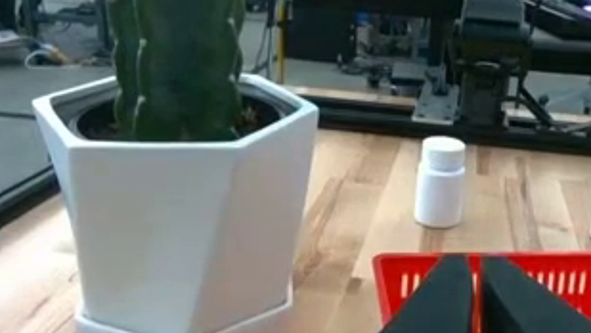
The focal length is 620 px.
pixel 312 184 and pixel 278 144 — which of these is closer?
pixel 278 144

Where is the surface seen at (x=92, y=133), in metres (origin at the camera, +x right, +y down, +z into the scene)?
(-0.109, -0.018, 0.370)

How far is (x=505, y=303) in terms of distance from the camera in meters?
0.080

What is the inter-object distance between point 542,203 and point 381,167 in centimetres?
17.6

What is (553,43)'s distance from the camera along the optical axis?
2.899ft

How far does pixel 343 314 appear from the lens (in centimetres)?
42.7

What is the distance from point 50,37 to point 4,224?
3.852 m

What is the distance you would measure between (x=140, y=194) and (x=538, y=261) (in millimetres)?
238

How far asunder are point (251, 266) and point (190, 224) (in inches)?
1.89

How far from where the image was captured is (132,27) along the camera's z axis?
331 millimetres

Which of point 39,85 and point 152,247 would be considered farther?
point 39,85

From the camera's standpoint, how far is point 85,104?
0.379 metres

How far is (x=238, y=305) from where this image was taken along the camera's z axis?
36.7 centimetres

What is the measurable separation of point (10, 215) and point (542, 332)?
1.814ft

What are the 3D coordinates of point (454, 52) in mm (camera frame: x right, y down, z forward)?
(184, -132, 698)

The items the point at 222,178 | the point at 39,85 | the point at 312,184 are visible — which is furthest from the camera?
the point at 39,85

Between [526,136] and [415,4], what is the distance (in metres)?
0.443

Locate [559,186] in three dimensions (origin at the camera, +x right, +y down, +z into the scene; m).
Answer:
(0.280, 0.021, 0.621)

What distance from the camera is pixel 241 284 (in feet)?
1.187

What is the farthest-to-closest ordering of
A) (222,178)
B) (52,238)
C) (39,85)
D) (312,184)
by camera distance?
1. (39,85)
2. (312,184)
3. (52,238)
4. (222,178)

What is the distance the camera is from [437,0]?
3.468 ft

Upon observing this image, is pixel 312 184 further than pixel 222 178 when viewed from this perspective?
Yes

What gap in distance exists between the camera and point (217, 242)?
0.336m
